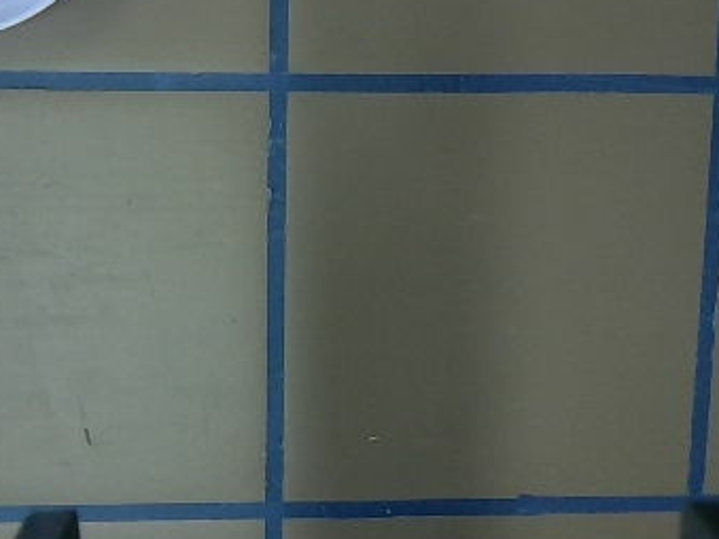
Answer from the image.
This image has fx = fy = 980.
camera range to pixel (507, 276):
21.5 inches.
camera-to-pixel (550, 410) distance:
22.3 inches.
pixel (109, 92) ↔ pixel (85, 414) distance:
6.9 inches.
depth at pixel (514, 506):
22.7 inches.
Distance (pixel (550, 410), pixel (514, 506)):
2.3 inches.
